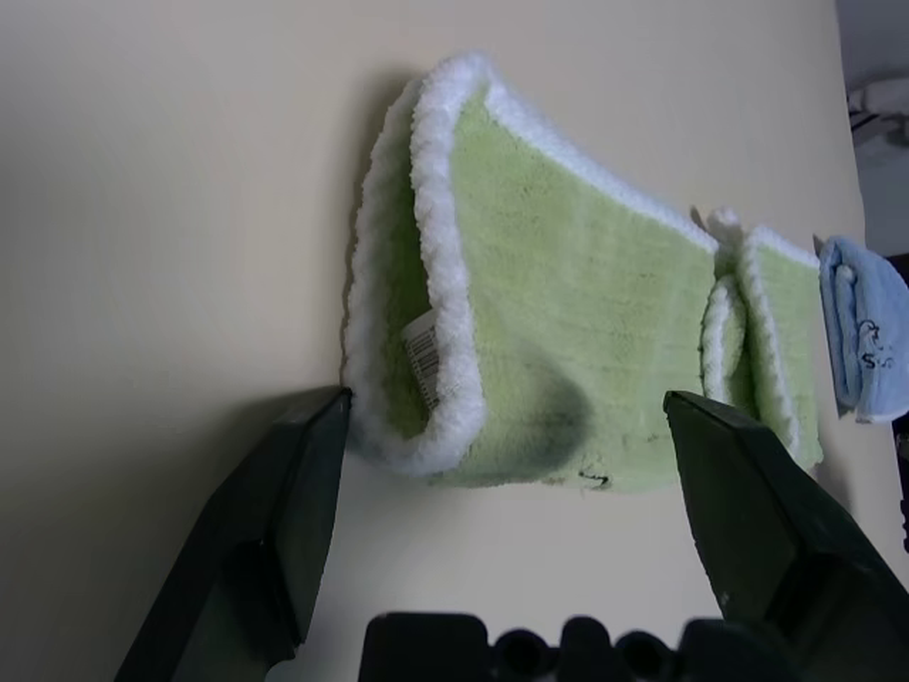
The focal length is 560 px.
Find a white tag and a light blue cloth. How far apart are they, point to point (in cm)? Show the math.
White tag: pixel (418, 334), depth: about 12.4 cm
Light blue cloth: pixel (862, 291), depth: about 49.4 cm
Offset in the image plane: about 37.4 cm
Depth offset = 49.4 - 12.4 = 37.0 cm
Distance = sqrt(offset in the image plane^2 + depth offset^2) = sqrt(37.4^2 + 37.0^2) = 52.6 cm
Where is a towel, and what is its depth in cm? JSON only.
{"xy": [541, 291], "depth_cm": 16.5}
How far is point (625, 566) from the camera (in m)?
0.23
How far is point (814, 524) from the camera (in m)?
0.07
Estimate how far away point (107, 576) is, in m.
0.10
